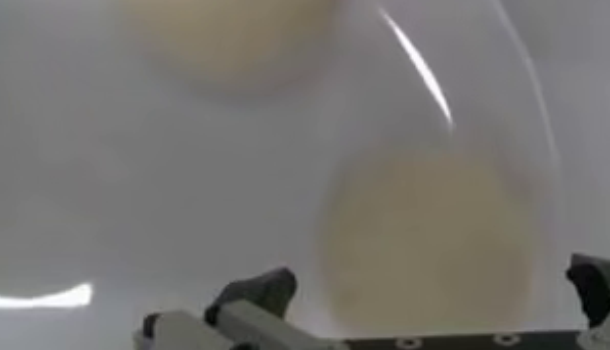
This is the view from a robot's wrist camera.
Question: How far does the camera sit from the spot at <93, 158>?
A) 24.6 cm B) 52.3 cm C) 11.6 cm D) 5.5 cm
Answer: A

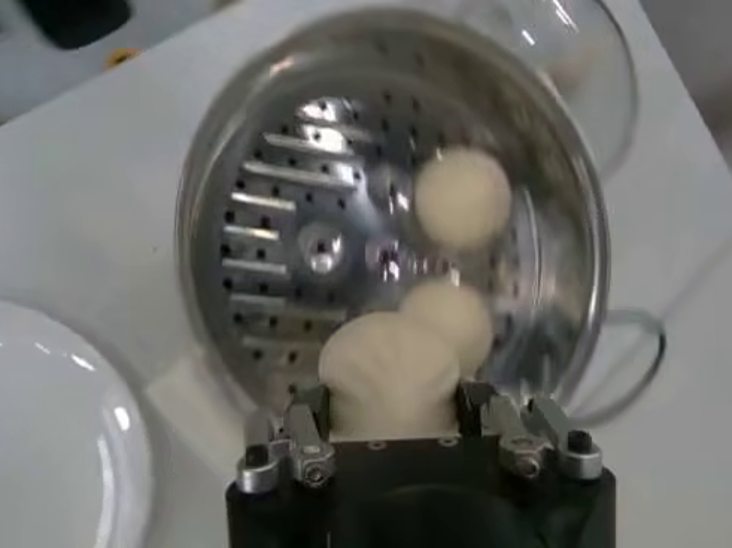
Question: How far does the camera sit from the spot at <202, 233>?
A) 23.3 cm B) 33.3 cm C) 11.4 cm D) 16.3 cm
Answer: B

